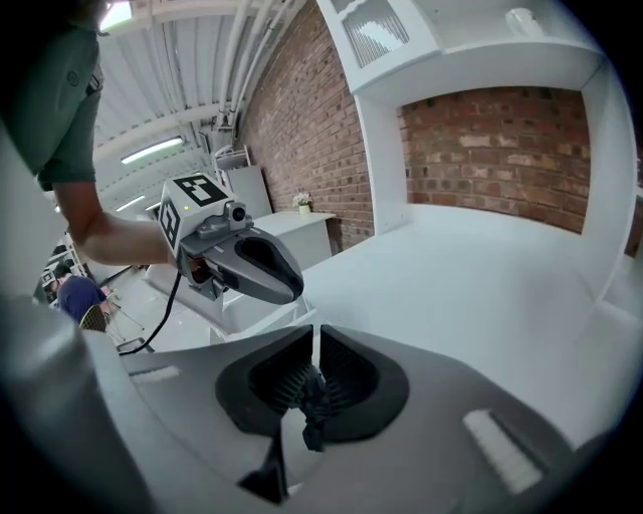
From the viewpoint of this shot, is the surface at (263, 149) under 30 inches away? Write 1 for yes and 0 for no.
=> 0
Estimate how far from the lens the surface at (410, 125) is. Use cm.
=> about 47.2 centimetres
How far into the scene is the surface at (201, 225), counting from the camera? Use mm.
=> about 141 millimetres
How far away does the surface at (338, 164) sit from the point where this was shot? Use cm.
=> about 91.3 centimetres
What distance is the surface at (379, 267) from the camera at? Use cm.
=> about 36.5 centimetres
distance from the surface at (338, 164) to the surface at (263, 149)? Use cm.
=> about 146.4 centimetres
